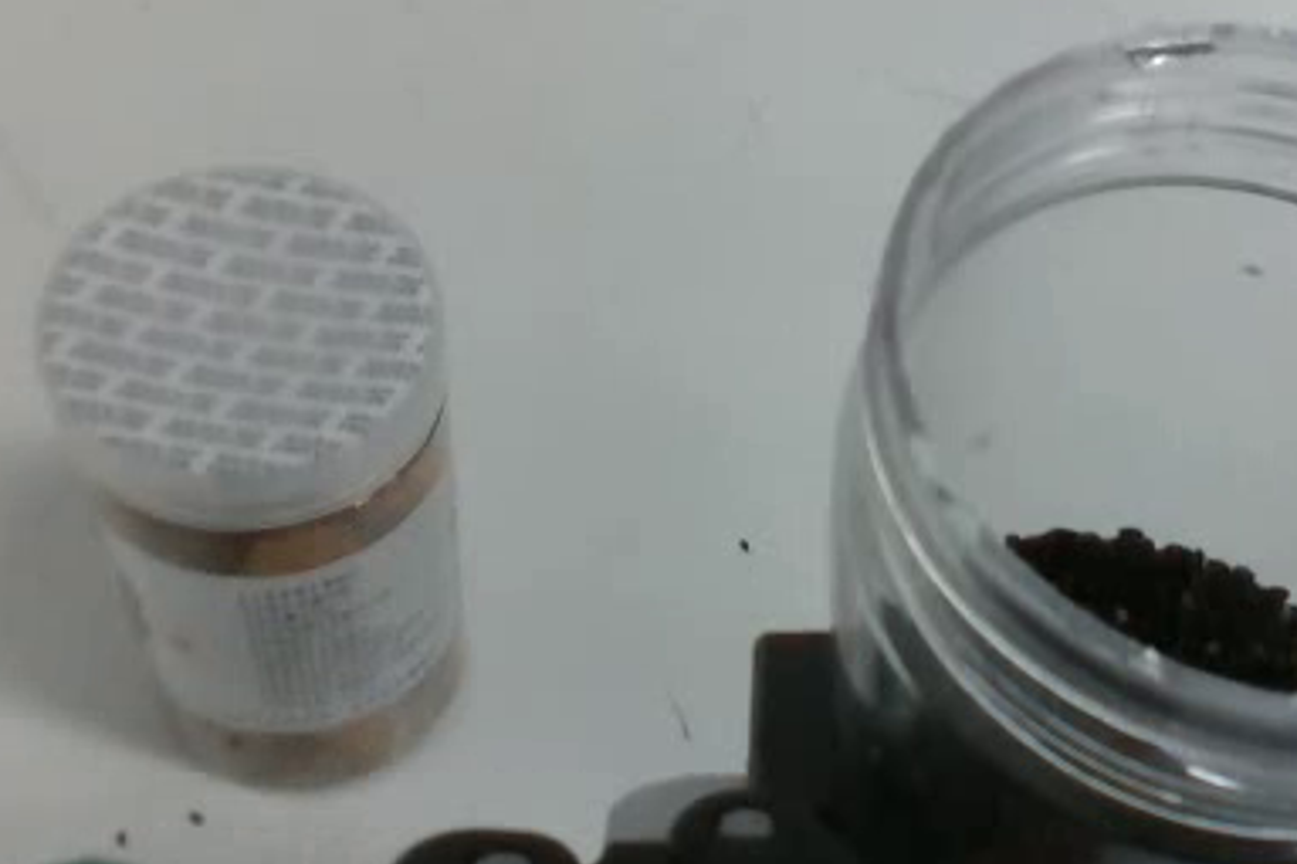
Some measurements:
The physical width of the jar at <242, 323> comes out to 0.057 metres.
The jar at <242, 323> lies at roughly 0.334 metres from the camera.
